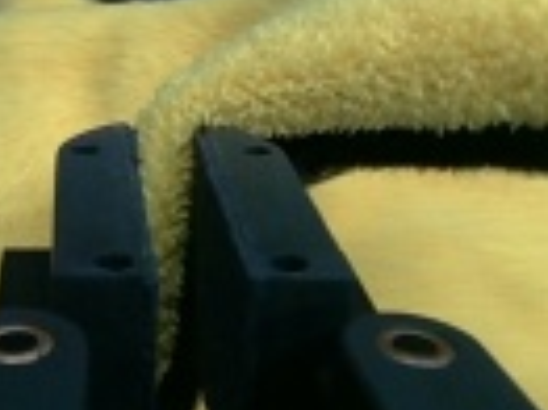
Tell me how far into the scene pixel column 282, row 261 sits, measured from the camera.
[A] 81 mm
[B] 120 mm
A
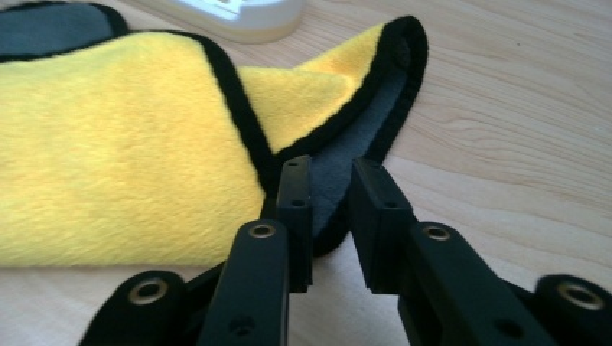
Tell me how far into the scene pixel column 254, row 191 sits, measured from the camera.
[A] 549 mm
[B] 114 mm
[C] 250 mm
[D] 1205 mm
B
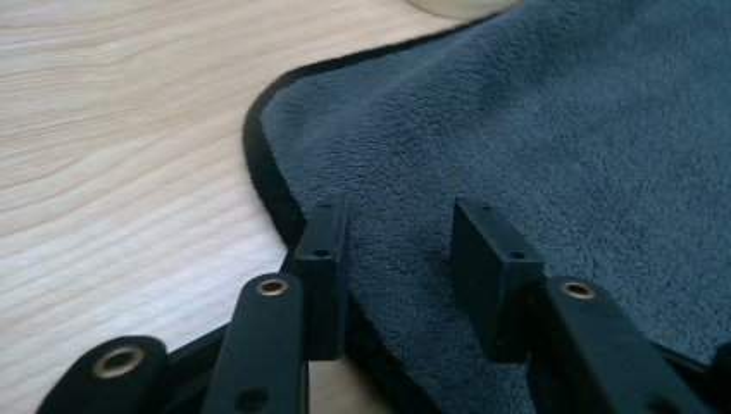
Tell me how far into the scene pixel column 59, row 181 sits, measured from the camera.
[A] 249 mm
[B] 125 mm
B
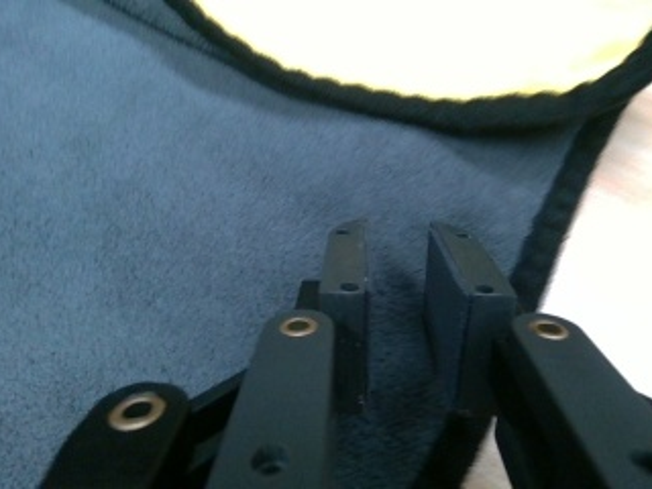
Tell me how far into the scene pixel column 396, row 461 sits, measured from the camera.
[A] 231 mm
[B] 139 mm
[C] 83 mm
C
